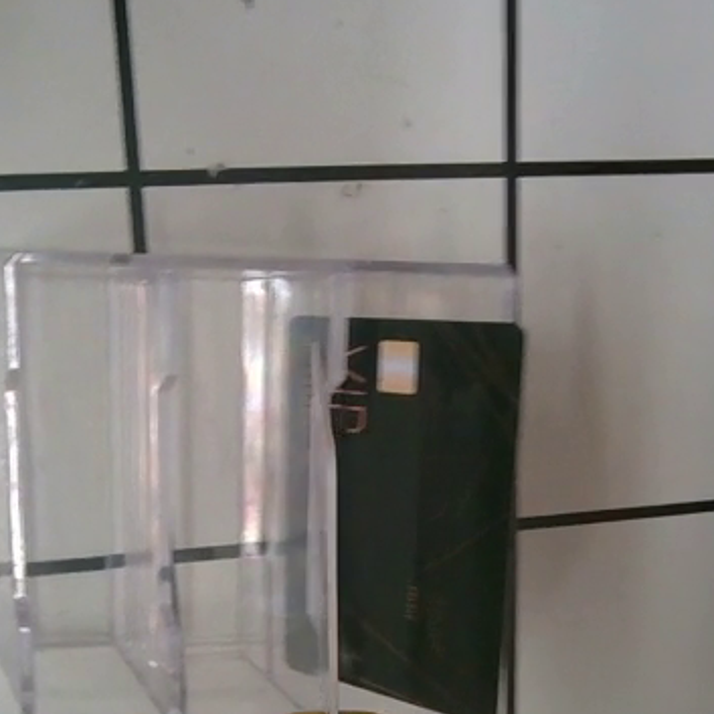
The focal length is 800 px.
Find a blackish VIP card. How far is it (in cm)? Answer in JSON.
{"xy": [425, 403], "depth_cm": 16.7}
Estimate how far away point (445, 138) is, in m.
0.211
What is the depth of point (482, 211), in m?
0.216
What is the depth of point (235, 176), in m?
0.205
